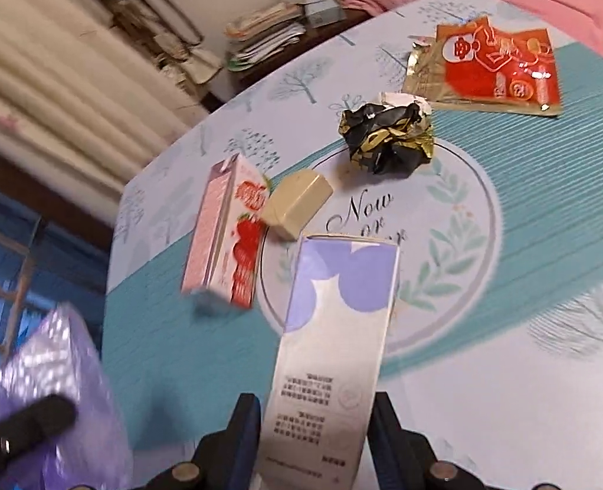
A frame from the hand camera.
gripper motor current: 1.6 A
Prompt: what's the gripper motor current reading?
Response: The gripper motor current is 1.6 A.

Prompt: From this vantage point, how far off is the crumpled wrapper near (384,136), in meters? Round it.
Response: 0.25

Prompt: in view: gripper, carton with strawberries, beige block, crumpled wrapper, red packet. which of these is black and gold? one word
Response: Wrapper

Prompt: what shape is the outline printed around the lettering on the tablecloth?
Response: It's a circle.

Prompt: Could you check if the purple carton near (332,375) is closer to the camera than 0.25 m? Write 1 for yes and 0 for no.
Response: 1

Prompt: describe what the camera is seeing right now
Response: A gripper is at a white and purple box above a patterned cloth, with a strawberry carton, a small beige block, a crumpled black and gold wrapper and a red packet nearby.

